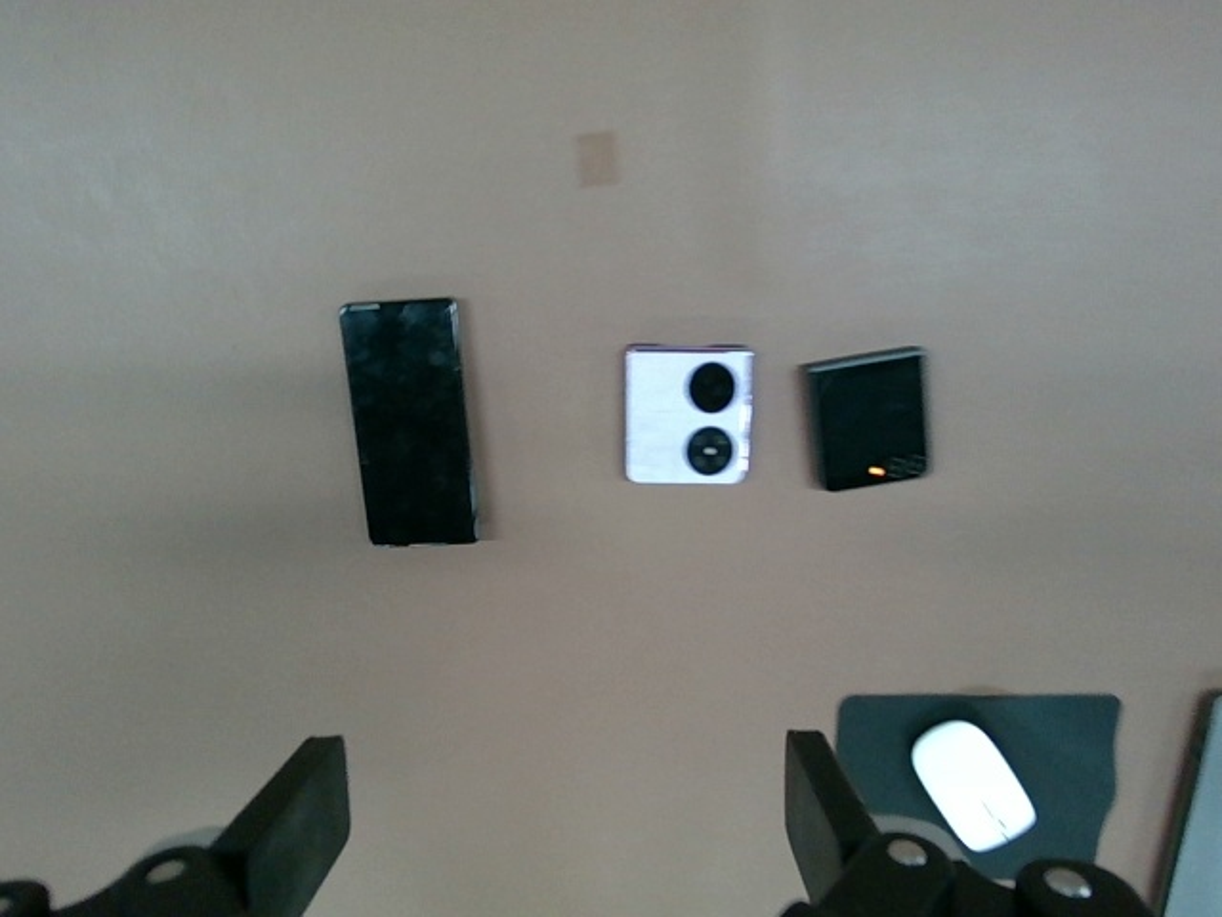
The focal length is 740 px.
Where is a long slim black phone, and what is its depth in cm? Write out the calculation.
Position in the image: (401, 344)
Opposite edges: (397, 303), (420, 543)
Apparent size = sqrt((420 - 397)**2 + (543 - 303)**2) = 241 px
Physical size ~ 15.3 cm
Depth = focal length * physical size / apparent size = 740 * 15.3 / 241 = 47.0 cm
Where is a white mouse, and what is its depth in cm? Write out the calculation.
Position in the image: (969, 782)
Opposite edges: (939, 806), (1005, 761)
Apparent size = sqrt((1005 - 939)**2 + (806 - 761)**2) = 80 px
Physical size ~ 5.6 cm
Depth = focal length * physical size / apparent size = 740 * 5.6 / 80 = 51.8 cm
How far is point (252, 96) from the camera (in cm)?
42.4
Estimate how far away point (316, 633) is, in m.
0.507
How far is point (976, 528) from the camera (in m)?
0.492
